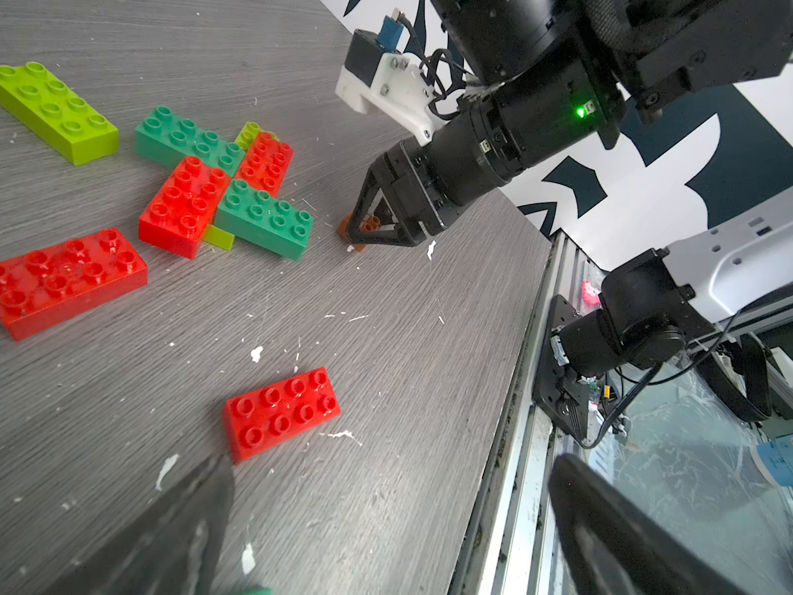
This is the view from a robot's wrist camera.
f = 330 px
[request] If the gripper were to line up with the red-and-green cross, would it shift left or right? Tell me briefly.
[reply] Left, judging by the image.
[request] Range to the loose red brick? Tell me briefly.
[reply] The loose red brick sits about 19.9 cm away.
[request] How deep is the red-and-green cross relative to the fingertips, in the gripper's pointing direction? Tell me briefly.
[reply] 17.9 cm or so.
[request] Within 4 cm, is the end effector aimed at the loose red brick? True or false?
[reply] False.
